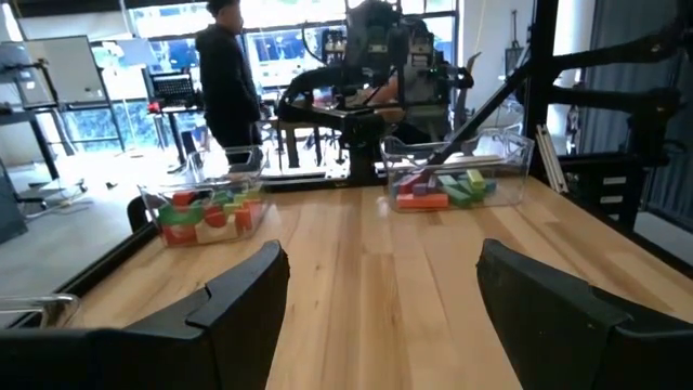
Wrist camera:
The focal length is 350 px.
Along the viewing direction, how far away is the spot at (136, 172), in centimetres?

384.6

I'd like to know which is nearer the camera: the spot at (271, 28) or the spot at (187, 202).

spot at (187, 202)

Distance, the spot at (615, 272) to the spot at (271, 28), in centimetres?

376.2

